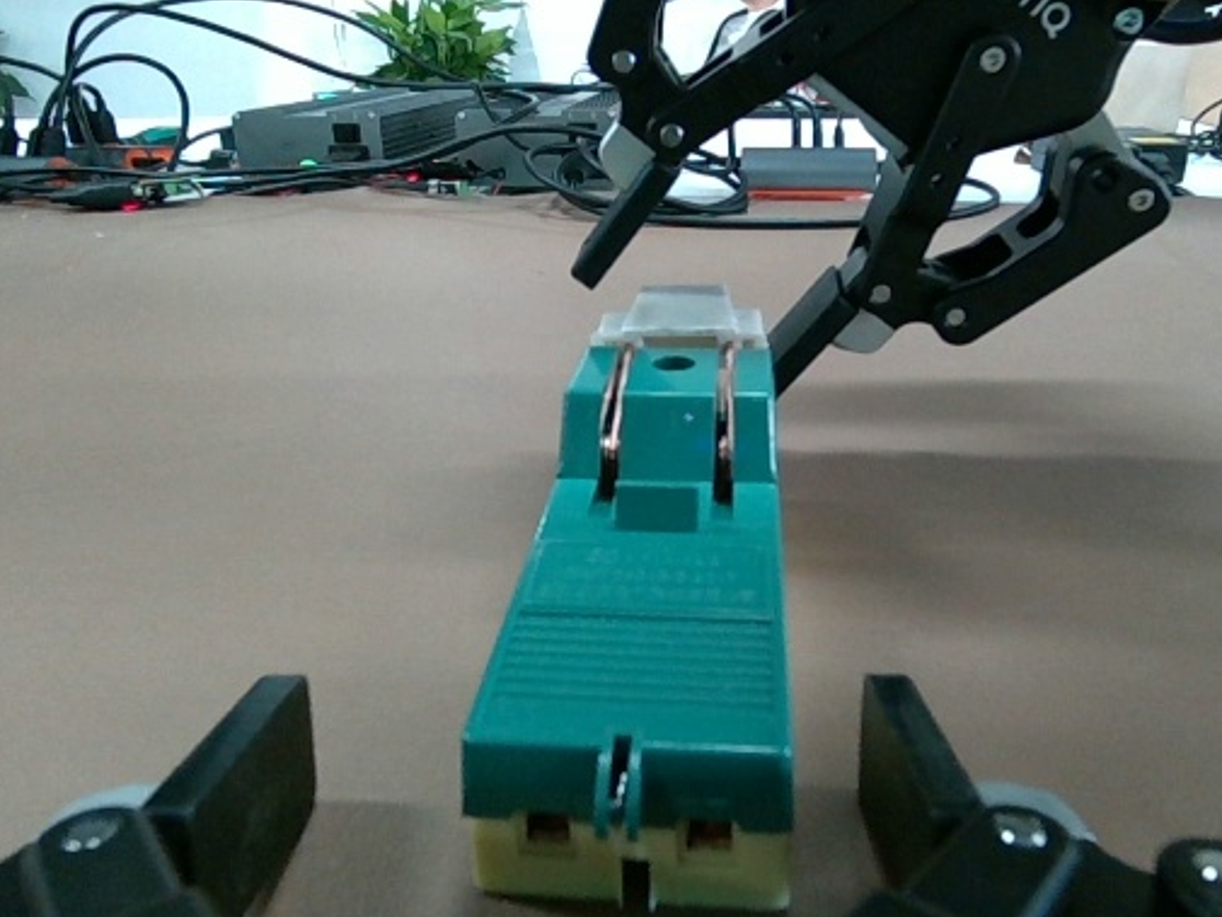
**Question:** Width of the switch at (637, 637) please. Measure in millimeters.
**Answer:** Just about 43 mm.

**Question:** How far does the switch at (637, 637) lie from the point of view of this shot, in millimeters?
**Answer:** 140 mm, roughly.

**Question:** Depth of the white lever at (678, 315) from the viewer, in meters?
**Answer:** Looks like 0.218 m.

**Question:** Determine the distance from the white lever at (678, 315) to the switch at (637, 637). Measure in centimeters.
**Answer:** About 9.5 cm.

